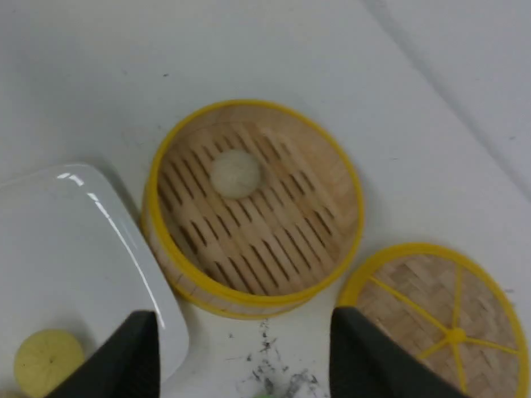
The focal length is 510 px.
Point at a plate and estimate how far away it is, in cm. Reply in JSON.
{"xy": [26, 262], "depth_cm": 48.7}
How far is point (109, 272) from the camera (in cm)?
50.0
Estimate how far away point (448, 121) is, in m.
0.697
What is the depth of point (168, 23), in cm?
65.6
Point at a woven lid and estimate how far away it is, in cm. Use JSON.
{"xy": [422, 291], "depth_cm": 54.4}
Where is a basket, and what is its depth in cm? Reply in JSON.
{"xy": [250, 251], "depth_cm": 51.9}
